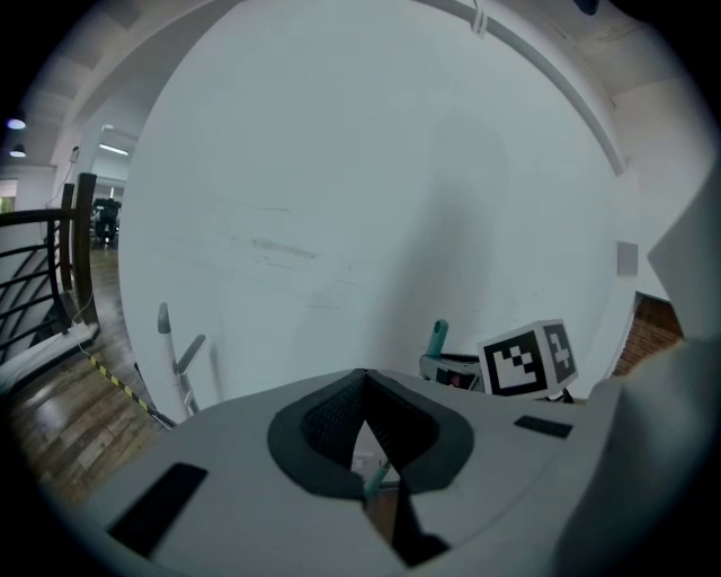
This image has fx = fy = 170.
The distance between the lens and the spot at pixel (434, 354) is 247 mm.
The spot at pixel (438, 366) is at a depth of 199 mm.
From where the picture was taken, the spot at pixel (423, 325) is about 354 mm away.
